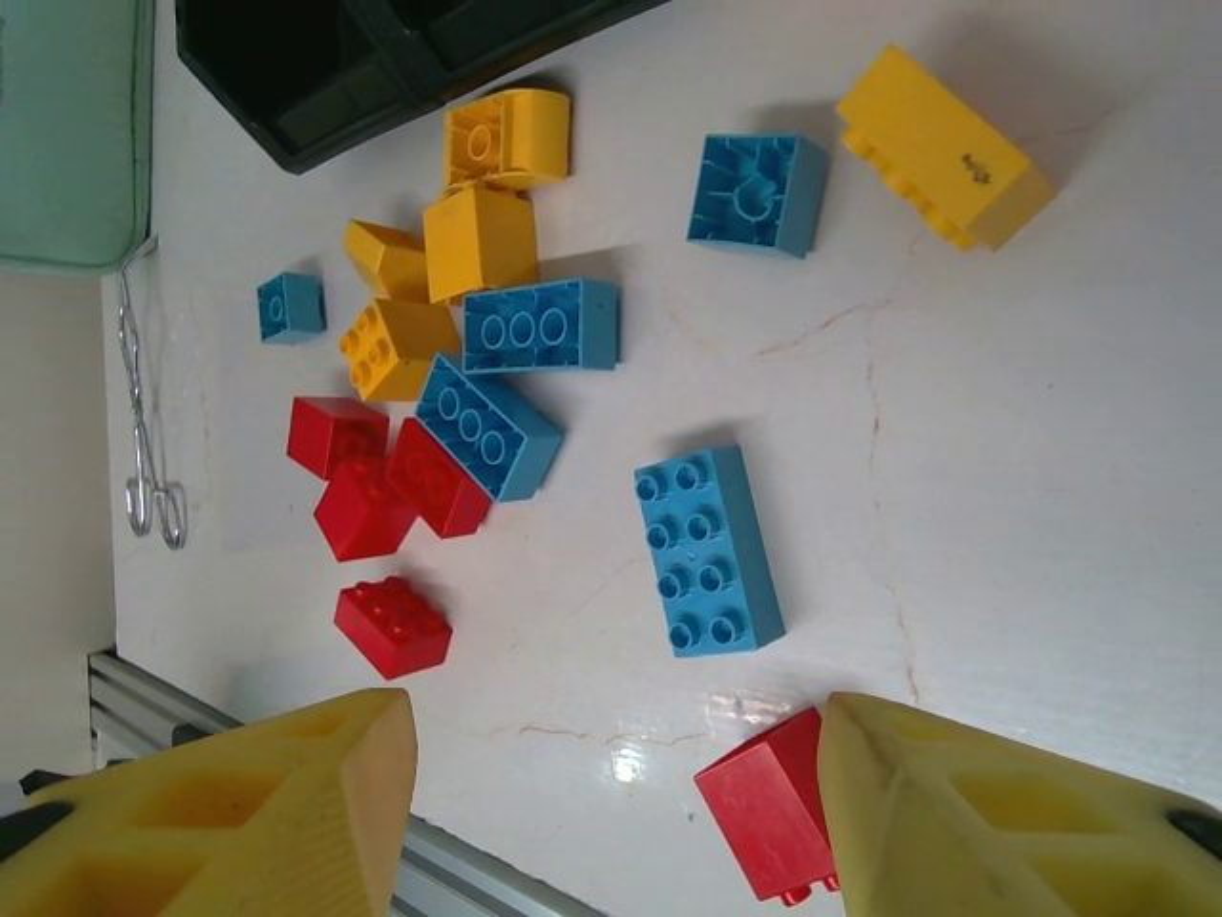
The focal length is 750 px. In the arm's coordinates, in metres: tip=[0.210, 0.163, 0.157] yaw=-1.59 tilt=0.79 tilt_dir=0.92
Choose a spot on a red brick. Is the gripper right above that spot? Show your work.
Red brick: pixel (774, 805)
Going straight down, the gripper lands at: (949, 568)
Offset right in the image ~ -0.038 m
Offset up in the image ~ -0.068 m
Image right, in the arm's axes = (cos(yaw), sin(yaw)) = (cos(-1.59), sin(-1.59)) = (-0.019, -1.000)
Image up, in the arm's axes = (-sin(yaw), cos(yaw)) = (1.000, -0.019)
Move = offset right * image right + offset up * image up = -0.038 * (-0.019, -1.000) + (-0.068) * (1.000, -0.019) = (-0.067, 0.039) m
Goal = tip + move = (0.210, 0.163) + (-0.067, 0.039) = (0.143, 0.202) m
Distance to move = sqrt((-0.067)**2 + 0.039**2) = 0.078 m
Lined up (within 0.02 m)? 0.078 >= 0.02, so no
